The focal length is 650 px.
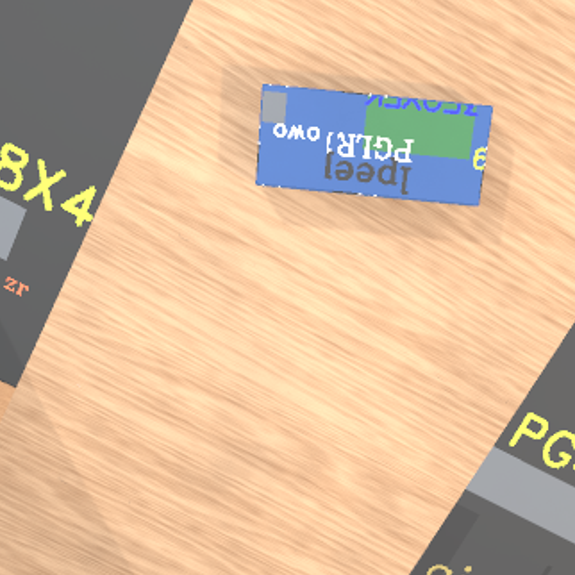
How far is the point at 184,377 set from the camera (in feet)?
1.190

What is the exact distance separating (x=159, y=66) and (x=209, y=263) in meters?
0.100

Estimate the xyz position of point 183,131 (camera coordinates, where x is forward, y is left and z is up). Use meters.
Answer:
(0.346, 0.053, 0.078)

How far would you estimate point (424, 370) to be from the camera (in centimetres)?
35.4

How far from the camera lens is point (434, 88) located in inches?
13.21

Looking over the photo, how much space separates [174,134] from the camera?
347 mm

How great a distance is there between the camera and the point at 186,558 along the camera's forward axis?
0.377 metres

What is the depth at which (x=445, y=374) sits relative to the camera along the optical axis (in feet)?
1.158

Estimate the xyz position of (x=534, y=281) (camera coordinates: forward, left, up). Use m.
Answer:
(0.344, -0.132, 0.003)

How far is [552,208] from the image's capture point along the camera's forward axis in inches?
13.33

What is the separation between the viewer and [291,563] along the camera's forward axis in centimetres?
37.3
